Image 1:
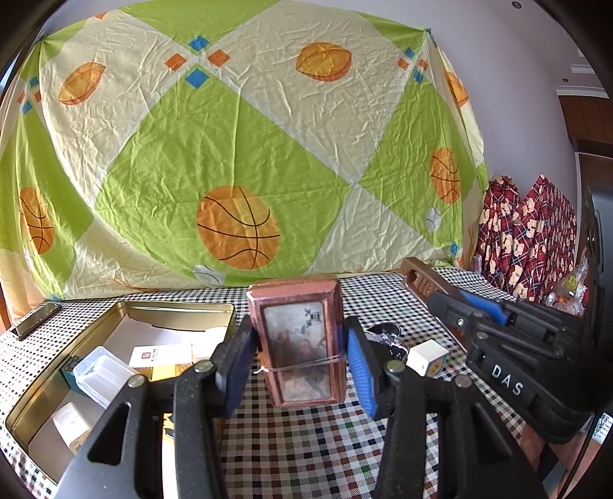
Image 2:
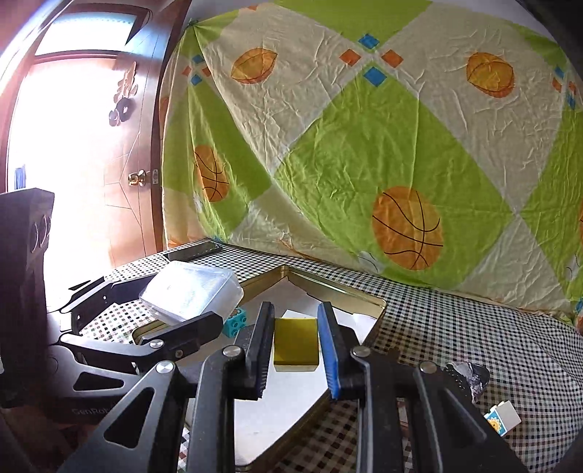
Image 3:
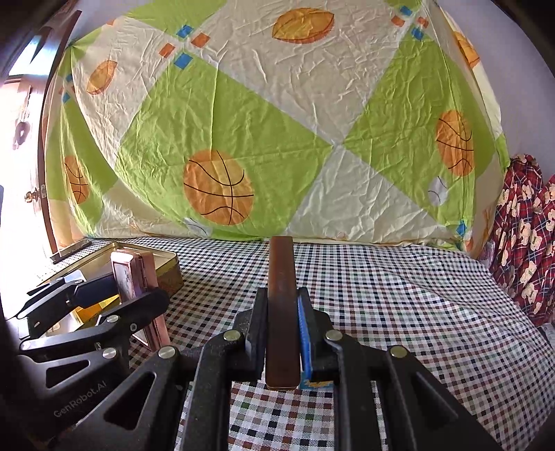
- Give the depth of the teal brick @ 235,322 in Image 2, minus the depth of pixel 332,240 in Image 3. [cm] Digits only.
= -17.6
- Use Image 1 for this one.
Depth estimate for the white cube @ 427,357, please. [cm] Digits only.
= 20.5
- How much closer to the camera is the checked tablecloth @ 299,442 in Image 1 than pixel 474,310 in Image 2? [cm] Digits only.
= 18.3
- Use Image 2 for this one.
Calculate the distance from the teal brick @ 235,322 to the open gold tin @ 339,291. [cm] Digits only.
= 16.8
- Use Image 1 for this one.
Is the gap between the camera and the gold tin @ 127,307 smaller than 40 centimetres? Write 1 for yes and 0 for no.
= 1
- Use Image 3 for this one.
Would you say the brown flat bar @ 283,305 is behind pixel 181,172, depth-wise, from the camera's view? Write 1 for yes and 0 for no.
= 0
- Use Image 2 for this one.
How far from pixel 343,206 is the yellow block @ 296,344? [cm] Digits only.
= 37.6
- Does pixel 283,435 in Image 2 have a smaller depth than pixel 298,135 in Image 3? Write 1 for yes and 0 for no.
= 1
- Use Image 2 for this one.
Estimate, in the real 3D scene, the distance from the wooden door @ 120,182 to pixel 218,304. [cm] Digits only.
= 104.5
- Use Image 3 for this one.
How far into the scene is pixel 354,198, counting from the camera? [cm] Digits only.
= 40.2
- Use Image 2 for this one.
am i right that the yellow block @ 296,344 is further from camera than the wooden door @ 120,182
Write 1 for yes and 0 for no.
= 0
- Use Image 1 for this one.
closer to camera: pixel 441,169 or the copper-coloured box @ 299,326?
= copper-coloured box @ 299,326
